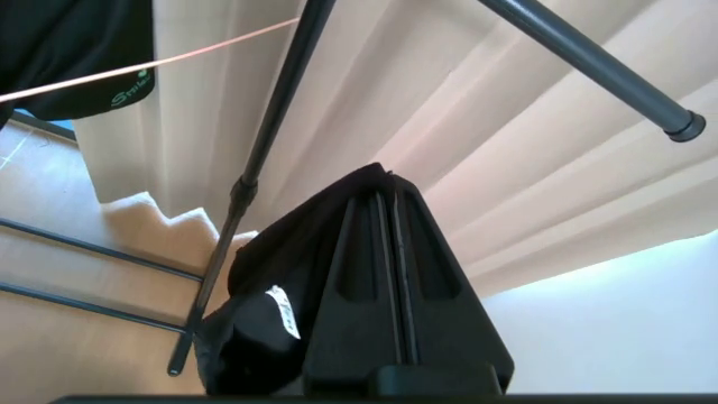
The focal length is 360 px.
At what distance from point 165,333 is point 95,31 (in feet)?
2.801

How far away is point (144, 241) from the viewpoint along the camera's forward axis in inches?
44.01

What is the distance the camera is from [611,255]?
92.4 cm

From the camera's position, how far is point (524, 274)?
43.33 inches

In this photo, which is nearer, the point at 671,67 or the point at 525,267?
the point at 671,67

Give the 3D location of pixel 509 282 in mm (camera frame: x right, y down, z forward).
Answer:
(494, 260, 1156)

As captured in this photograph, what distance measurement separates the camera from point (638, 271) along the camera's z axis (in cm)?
84.8

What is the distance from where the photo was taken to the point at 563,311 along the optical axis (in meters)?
0.980

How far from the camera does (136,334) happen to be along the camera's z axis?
1.016 metres

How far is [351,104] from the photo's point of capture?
0.704 m

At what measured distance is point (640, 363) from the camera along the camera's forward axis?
79.1 centimetres

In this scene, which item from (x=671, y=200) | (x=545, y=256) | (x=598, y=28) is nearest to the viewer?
(x=598, y=28)

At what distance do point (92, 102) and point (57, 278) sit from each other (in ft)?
2.222

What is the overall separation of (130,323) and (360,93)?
0.915 m

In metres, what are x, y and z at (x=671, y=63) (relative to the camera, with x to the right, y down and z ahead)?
(0.446, -0.194, 0.506)

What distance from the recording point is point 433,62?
590 mm

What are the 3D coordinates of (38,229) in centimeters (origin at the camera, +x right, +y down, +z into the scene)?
(-88.4, 8.0, 100.4)

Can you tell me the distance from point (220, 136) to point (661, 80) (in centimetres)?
81.9

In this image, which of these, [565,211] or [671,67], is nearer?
[671,67]

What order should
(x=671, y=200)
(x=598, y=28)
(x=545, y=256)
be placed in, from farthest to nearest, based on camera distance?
(x=545, y=256), (x=671, y=200), (x=598, y=28)

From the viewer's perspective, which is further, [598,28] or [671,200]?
[671,200]

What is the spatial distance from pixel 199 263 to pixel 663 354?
1233 mm

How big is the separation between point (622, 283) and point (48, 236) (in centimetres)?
151.9
